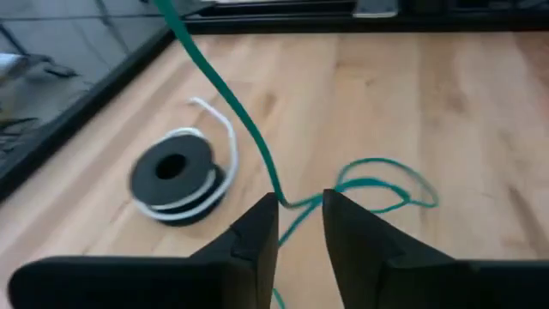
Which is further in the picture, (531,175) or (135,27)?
(135,27)

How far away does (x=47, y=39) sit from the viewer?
267.1 centimetres

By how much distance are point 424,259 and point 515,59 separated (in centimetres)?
33.5

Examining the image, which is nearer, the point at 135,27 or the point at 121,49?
the point at 121,49

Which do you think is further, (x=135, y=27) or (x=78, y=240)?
(x=135, y=27)

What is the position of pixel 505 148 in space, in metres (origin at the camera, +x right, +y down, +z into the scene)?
(0.179, -0.007, 0.215)

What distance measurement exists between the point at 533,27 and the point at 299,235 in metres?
0.36

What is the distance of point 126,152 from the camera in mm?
282

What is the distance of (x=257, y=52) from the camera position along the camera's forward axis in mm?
377

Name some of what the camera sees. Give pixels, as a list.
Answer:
- teal strand (287, 203)

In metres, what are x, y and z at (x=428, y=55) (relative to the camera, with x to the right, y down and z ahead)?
(0.172, -0.115, 0.312)

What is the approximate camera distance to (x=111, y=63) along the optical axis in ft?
7.06

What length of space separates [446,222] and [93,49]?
2.94 m

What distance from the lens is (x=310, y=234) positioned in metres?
0.19

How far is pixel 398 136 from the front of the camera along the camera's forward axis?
24.0 centimetres

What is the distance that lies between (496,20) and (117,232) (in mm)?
443

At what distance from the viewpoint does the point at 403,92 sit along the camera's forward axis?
277 mm

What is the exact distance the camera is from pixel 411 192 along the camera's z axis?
20.2 cm
